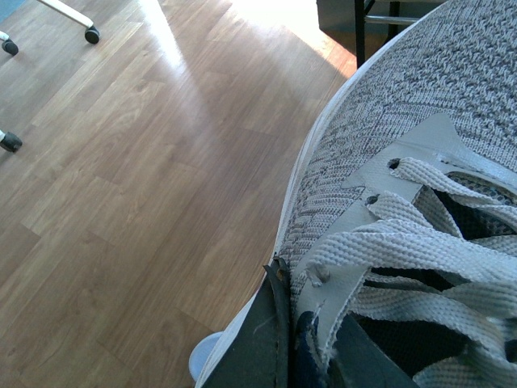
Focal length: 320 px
<question>How distant is the grey sneaker @ (420, 113) from the spot at (337, 246)? Report lengths in cm.</question>
<answer>Around 6.3 centimetres.</answer>
<question>Are the camera and the grey sneaker @ (420, 113) less than 5 centimetres apart? Return a boolean.</question>
<answer>False</answer>
<question>Which of these is closer to the viewer: the spot at (403, 95) or the spot at (90, 286)?</question>
<answer>The spot at (403, 95).</answer>
<question>Which is closer to where the photo was taken from, the spot at (119, 280) or the spot at (182, 39)?</question>
<answer>The spot at (119, 280).</answer>
<question>Less than 6 centimetres from the camera: is that where the spot at (337, 246) is? Return a boolean.</question>
<answer>False</answer>
<question>How far is the spot at (263, 247) from me, looking through this camera? Report lengths in cm.</question>
<answer>Around 61.3 centimetres.</answer>
<question>Estimate depth: the spot at (331, 247). Report lengths in cm.</question>
<answer>Around 7.7 centimetres.</answer>
